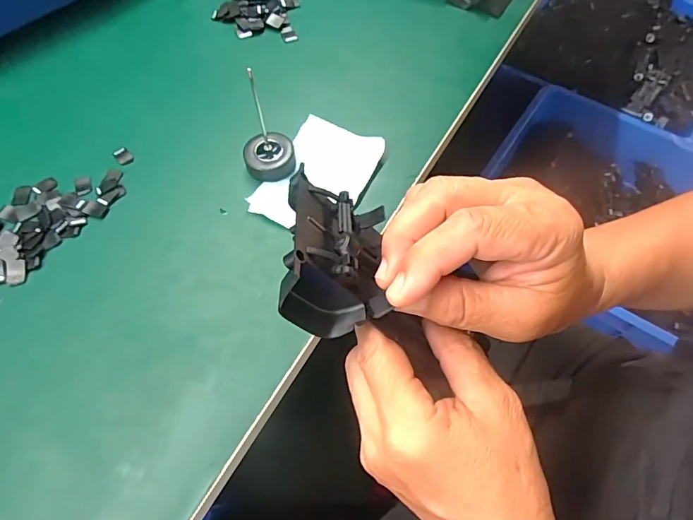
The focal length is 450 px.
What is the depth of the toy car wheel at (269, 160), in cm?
33.6
